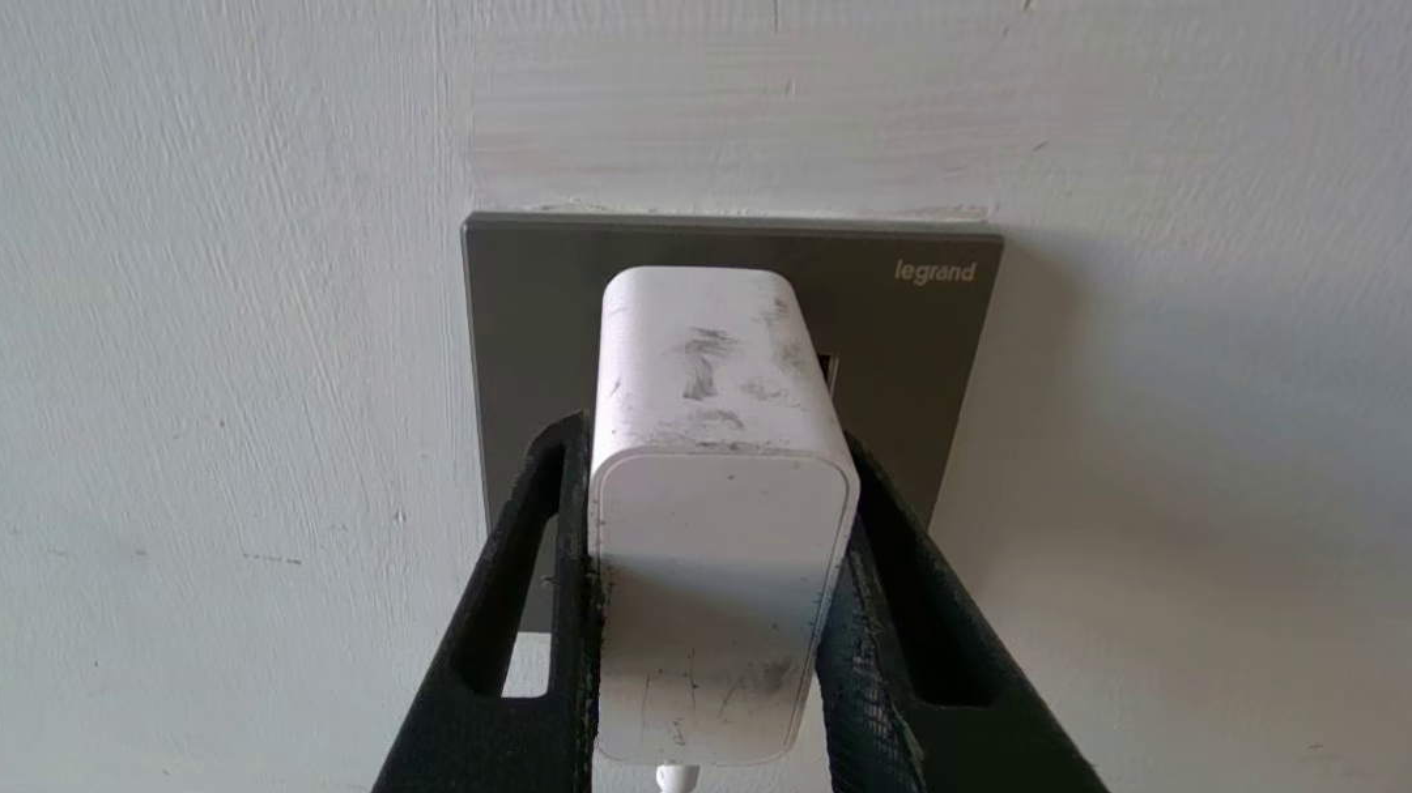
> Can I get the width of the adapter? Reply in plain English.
To fit around the adapter, the fingers should spread 3.0 cm.
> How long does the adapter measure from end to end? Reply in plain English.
From one end to the other, the adapter is roughly 7.2 cm.
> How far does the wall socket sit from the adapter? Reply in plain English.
Straight-line distance, the adapter to the wall socket: 7.5 cm.
